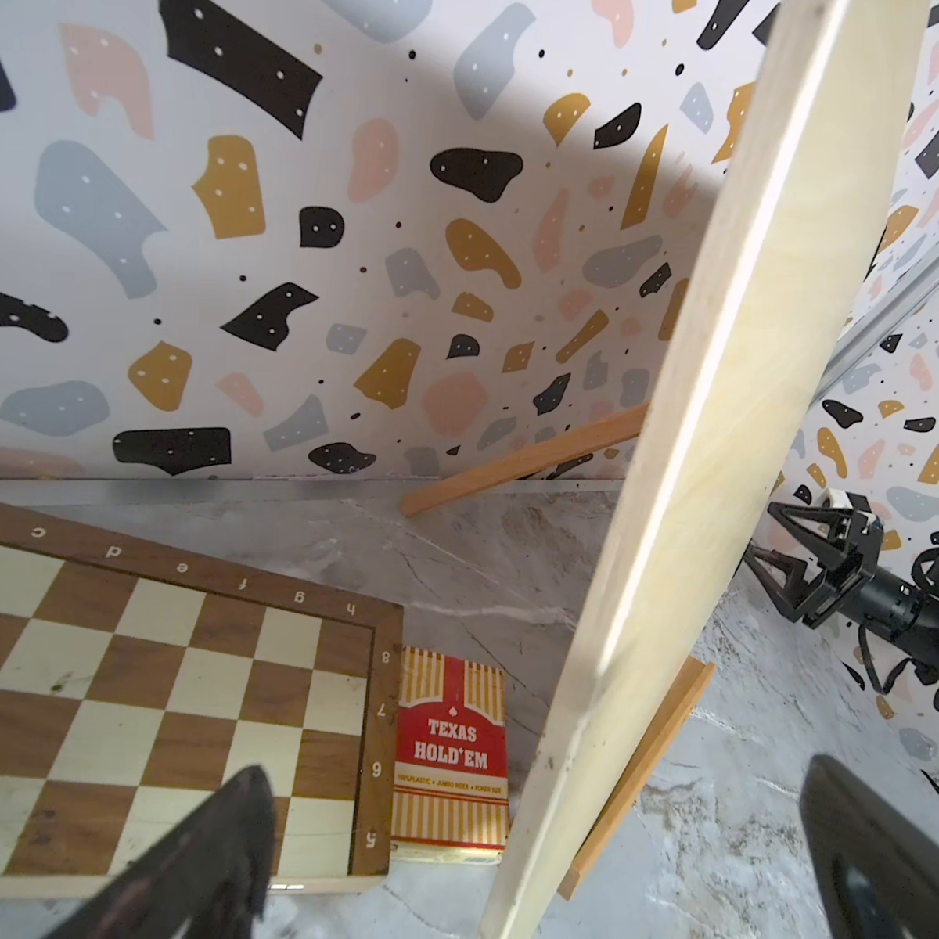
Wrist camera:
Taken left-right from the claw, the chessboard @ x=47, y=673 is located 17.6 cm to the left.
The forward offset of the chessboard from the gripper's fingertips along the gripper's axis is 7.7 cm.
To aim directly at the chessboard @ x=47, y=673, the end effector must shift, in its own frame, down.
